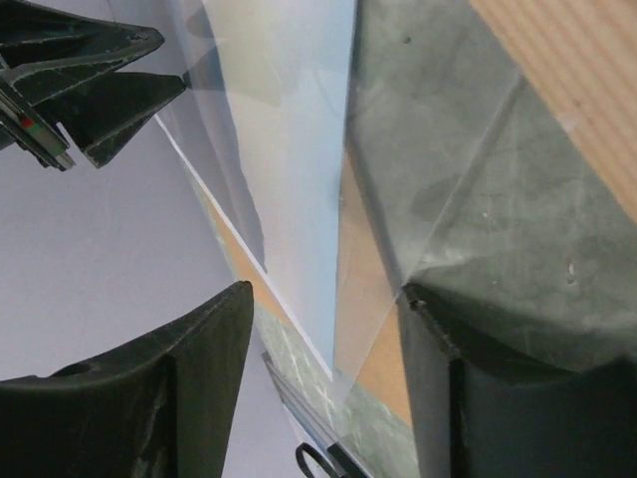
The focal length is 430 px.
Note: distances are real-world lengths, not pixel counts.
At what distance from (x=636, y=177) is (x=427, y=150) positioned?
0.166ft

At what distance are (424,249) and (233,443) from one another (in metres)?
0.532

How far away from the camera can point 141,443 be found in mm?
70

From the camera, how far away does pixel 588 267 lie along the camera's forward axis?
81mm

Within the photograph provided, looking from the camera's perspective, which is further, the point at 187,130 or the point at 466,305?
the point at 187,130

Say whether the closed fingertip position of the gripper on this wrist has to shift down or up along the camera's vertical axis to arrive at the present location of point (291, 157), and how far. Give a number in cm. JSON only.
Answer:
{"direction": "up", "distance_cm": 5.3}

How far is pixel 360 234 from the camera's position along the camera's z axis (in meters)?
0.163

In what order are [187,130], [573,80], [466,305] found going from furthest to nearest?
[187,130] → [466,305] → [573,80]

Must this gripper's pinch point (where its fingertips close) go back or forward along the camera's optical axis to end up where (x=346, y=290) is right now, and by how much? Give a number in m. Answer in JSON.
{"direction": "forward", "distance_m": 0.049}

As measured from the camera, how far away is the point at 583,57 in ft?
0.216

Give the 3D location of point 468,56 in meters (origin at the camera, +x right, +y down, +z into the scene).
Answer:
(0.030, -0.037, 0.085)

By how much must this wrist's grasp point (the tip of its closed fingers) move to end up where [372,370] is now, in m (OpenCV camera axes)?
(0.024, 0.047, 0.063)

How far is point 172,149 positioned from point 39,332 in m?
0.240

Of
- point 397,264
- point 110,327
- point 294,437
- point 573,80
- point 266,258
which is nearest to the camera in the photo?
point 573,80

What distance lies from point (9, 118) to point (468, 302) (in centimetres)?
25.0

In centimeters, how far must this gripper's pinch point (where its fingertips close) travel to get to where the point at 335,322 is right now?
8.6

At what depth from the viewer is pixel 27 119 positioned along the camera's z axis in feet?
0.791

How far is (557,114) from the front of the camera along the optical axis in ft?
0.242

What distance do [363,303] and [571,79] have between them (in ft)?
0.432

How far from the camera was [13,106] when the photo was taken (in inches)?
9.16

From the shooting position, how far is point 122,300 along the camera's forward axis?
49.8 centimetres

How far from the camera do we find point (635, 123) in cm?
6.3

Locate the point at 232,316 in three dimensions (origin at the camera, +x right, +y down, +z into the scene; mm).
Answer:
(-24, 22, 124)

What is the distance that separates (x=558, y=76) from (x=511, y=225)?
3.5 centimetres

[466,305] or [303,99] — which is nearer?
[466,305]

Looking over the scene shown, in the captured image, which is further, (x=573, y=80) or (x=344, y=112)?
(x=344, y=112)

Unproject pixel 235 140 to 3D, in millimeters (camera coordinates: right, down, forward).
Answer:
(-47, -56, 250)
